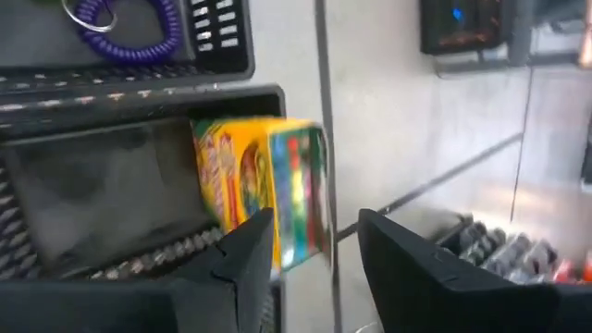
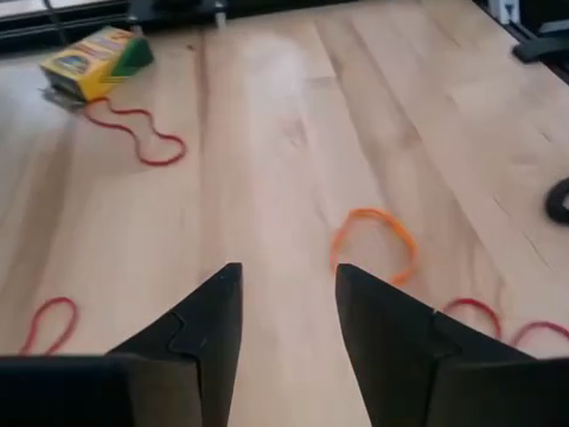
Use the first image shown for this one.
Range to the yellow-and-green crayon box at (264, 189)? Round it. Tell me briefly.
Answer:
That's 0.15 meters.
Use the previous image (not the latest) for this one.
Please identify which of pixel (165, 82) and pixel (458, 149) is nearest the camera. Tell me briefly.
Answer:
Pixel (165, 82).
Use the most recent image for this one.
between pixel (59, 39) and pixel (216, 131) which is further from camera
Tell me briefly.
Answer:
Looks like pixel (59, 39).
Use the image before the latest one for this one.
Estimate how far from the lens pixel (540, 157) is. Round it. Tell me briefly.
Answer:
4.18 meters.
